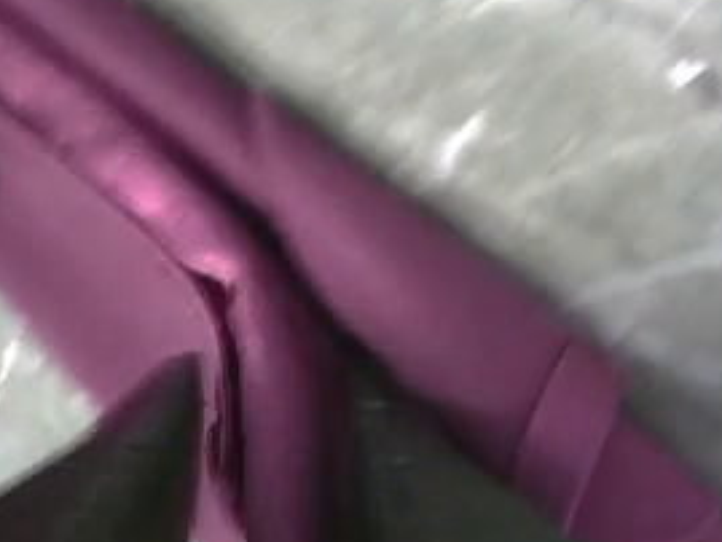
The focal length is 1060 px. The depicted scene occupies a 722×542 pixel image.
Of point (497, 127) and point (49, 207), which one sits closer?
point (497, 127)

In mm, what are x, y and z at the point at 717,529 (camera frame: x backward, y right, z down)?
(-134, 44, 32)

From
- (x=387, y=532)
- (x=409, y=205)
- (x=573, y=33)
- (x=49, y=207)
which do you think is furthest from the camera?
(x=49, y=207)

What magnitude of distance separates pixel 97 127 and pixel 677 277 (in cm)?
8.7

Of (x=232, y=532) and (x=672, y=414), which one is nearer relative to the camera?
(x=672, y=414)

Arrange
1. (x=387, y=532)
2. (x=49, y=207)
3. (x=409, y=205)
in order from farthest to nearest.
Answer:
(x=49, y=207) → (x=409, y=205) → (x=387, y=532)

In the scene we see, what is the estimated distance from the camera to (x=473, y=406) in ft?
0.44

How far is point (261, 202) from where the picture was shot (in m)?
0.15

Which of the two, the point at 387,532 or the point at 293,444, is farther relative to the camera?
the point at 293,444

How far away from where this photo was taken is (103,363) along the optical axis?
198mm

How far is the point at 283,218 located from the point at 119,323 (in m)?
0.06

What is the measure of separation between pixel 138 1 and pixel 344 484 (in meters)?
0.08

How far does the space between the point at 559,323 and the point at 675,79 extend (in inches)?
1.47

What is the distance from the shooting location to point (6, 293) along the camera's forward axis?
21.4 cm

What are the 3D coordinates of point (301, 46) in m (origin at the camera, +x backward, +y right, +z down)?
(-0.145, -0.008, -0.031)

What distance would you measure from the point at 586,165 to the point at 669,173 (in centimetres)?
1.0

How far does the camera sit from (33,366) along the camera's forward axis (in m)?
0.25

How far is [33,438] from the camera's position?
268 millimetres

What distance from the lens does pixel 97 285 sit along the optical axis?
185 millimetres

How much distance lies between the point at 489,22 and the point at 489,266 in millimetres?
33

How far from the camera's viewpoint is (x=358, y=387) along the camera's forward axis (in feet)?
0.43

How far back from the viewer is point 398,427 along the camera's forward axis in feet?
0.38

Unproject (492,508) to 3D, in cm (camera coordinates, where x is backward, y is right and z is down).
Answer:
(-9.2, 1.1, 2.0)
